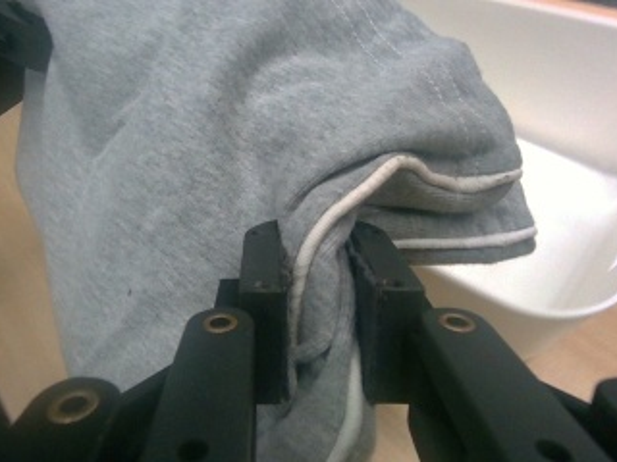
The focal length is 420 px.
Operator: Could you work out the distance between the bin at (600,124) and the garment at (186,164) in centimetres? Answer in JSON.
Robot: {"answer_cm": 30.8}
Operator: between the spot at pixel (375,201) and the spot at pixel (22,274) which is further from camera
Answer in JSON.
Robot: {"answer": "spot at pixel (22,274)"}
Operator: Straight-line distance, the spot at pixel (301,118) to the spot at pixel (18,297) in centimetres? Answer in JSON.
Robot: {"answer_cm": 34.0}
